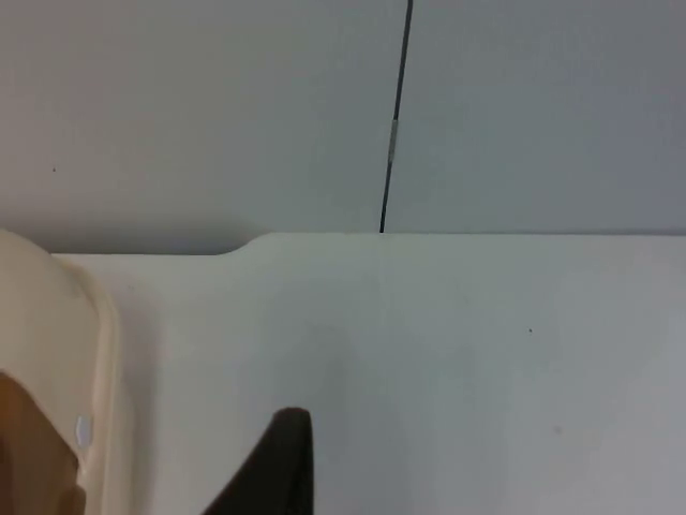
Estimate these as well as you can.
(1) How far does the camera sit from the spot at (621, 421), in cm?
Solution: roughly 53.1cm
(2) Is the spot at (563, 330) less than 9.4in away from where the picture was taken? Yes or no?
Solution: no
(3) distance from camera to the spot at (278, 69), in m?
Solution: roughly 0.474m
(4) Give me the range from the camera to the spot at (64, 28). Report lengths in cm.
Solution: roughly 44.2cm
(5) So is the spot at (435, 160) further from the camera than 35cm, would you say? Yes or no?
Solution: yes
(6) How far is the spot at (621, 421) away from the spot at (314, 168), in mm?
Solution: roughly 326mm
